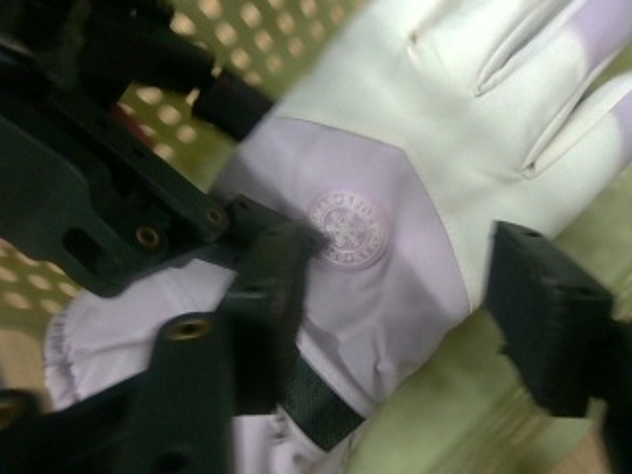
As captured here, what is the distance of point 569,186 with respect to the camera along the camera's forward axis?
121mm

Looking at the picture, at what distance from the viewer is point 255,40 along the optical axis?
0.222 metres

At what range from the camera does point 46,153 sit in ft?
0.296

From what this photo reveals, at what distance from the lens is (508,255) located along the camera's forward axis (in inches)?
3.35

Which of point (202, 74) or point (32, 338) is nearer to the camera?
point (202, 74)

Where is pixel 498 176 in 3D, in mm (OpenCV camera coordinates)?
(54, -18, 122)

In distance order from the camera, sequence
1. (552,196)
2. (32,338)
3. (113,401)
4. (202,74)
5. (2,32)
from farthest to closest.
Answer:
1. (32,338)
2. (202,74)
3. (552,196)
4. (2,32)
5. (113,401)

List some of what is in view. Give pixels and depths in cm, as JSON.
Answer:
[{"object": "round emblem", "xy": [348, 230], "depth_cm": 13.3}]

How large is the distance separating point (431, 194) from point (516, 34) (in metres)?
0.061

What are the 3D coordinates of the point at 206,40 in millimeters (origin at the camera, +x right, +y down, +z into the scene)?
(-52, -95, 211)

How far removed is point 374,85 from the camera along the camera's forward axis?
14.0cm

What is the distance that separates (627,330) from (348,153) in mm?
91

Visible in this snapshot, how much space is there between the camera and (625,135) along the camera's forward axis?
12.1 centimetres

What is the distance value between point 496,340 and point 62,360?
16.3cm

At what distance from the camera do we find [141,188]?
0.355 feet

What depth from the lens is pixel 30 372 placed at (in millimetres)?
213

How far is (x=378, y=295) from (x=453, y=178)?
42mm

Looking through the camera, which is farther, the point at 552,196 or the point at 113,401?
the point at 552,196
